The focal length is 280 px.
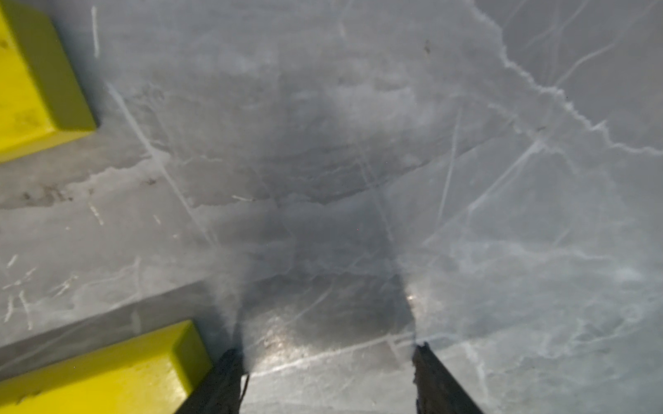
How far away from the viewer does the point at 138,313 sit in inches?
3.63

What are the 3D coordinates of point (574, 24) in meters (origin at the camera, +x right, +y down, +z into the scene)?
(0.071, -0.050, 0.082)

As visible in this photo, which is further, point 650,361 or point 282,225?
point 650,361

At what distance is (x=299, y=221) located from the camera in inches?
3.51

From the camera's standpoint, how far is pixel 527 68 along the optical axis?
0.276ft

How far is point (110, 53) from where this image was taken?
0.075 meters

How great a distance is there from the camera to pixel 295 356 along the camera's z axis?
0.100 m

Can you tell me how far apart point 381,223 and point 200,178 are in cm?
5.8

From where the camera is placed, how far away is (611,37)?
0.084 m

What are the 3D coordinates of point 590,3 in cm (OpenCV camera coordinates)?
(7.6, -5.5, 8.1)

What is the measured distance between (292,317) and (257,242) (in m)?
0.028

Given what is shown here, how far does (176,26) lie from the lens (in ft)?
0.247

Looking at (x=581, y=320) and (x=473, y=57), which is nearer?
(x=473, y=57)

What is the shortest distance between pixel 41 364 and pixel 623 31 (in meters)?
0.211

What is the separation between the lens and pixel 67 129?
69mm

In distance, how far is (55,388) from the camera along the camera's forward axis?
8.0 centimetres

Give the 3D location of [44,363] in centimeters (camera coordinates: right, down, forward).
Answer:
(-9.8, 5.0, 9.4)

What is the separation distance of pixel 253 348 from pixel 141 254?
0.155 ft

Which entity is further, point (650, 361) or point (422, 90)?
point (650, 361)

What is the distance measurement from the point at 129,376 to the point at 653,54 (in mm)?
181

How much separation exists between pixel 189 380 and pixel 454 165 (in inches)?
4.06
